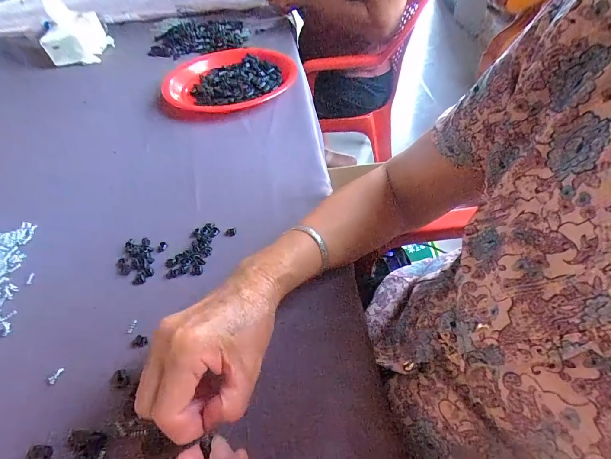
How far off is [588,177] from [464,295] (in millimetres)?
104

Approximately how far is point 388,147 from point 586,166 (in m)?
0.96

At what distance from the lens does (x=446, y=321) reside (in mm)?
248

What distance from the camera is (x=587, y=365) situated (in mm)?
173

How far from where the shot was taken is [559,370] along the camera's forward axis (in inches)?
7.01

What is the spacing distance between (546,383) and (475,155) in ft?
0.58

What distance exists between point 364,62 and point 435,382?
0.77m

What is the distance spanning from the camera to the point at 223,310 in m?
0.23

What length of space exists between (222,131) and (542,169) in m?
0.49

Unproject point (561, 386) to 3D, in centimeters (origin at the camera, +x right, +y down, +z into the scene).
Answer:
(13.5, 8.3, 17.2)

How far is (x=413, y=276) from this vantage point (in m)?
0.42

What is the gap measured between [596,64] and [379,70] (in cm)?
71.8

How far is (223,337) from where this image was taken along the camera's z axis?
0.728 feet

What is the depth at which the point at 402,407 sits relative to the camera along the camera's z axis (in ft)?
0.94

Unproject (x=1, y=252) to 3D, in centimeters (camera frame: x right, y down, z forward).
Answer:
(-37.3, 2.8, 40.0)

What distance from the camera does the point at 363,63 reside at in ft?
2.66

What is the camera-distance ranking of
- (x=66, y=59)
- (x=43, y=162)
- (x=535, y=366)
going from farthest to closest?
(x=66, y=59), (x=43, y=162), (x=535, y=366)

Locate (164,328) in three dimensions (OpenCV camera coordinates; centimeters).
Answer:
(-9.6, 6.7, 22.2)

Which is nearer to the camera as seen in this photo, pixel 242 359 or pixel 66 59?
pixel 242 359

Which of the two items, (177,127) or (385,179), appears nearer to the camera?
(385,179)

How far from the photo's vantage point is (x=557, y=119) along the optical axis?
0.651 feet

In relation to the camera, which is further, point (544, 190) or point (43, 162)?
point (43, 162)

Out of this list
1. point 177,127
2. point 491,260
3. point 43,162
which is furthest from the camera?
point 43,162
